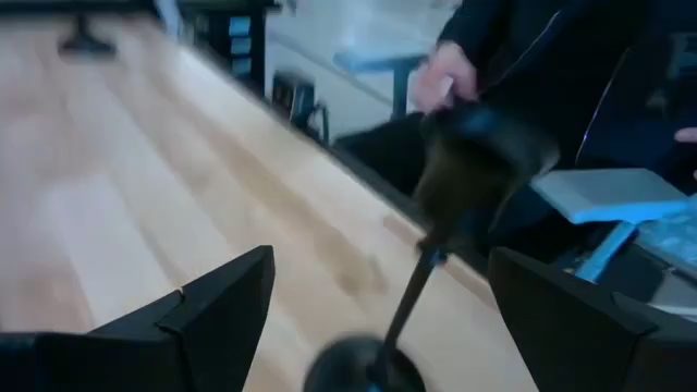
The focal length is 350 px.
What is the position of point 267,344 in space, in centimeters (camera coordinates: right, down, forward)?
(-4.4, 7.6, 18.4)

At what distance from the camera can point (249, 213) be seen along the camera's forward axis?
24.4cm

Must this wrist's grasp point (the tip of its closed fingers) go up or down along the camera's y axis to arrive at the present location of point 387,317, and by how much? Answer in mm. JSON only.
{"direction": "down", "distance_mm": 51}

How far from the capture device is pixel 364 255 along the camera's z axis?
236mm

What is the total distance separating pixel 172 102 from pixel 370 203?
20.7 centimetres

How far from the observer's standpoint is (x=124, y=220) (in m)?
0.22

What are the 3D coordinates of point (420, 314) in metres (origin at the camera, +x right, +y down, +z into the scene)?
(0.041, 0.070, 0.212)

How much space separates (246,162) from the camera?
282 mm

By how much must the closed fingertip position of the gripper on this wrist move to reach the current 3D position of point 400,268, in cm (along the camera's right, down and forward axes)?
(2.2, 2.7, 12.4)

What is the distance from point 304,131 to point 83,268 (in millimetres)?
203

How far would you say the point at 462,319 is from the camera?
0.703ft

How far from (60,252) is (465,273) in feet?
0.81

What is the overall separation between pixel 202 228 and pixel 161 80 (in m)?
0.20

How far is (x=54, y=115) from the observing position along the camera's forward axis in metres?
0.28

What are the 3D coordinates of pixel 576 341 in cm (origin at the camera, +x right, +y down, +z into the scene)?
(4.6, 2.9, 7.2)

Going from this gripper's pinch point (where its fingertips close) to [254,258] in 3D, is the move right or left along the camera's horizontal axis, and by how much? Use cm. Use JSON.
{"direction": "left", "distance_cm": 3.6}

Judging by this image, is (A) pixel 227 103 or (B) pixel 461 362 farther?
(A) pixel 227 103

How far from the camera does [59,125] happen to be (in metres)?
0.28

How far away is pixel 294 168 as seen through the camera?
0.939 feet

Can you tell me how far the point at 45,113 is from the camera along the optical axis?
0.28m

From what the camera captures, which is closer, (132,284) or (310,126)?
(132,284)

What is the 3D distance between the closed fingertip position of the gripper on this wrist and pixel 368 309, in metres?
0.11

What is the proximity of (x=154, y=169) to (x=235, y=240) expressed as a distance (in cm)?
9.2

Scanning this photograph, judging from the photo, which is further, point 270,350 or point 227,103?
point 227,103

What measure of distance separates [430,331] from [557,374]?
13.2 cm
